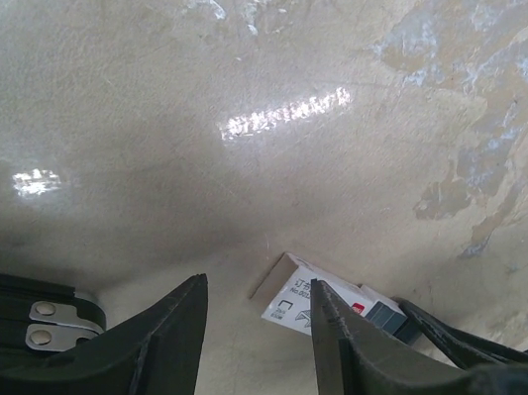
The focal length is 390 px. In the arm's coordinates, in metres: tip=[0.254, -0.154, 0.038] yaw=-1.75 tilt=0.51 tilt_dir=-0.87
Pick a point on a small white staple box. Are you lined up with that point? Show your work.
Small white staple box: at (285, 286)
Going straight down, the gripper lands at: (239, 249)
Gap right in the picture ≈ 0.019 m
Gap up in the picture ≈ -0.018 m
Picture right, in the arm's axes = (cos(yaw), sin(yaw)) = (cos(-1.75), sin(-1.75)) = (-0.178, -0.984)
Picture up, in the arm's axes = (-sin(yaw), cos(yaw)) = (0.984, -0.178)
Move = gap right * picture right + gap up * picture up = 0.019 * (-0.178, -0.984) + (-0.018) * (0.984, -0.178) = (-0.021, -0.015) m
Target = tip + move = (0.254, -0.154) + (-0.021, -0.015) = (0.233, -0.169) m
Distance to move = sqrt((-0.021)^2 + (-0.015)^2) = 0.026 m
Lined up (within 0.02 m)? 0.026 >= 0.02, so no
